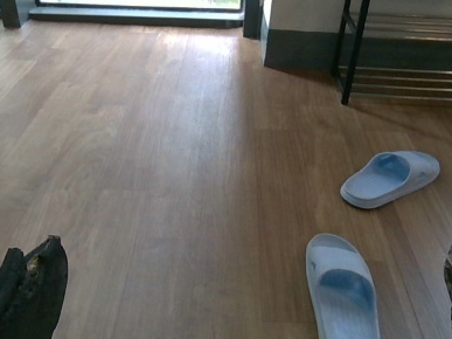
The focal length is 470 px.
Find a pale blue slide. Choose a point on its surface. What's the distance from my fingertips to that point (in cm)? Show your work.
Where the fingertips would meet: pixel (250, 253), depth ≈ 10.2 cm
Pale blue slide: pixel (339, 276), depth ≈ 68.4 cm
Ahead = object depth − fingertip depth = 68.4 − 10.2 = 58.2 cm
Right of the fingertips ≈ 18.1 cm
Down from the fingertips ≈ 15.6 cm
Distance = √(ahead² + right² + down²) = √(58.2² + 18.1² + 15.6²) = 62.9 cm
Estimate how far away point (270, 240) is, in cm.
80.5
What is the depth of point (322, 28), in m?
1.34
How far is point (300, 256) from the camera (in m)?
0.77
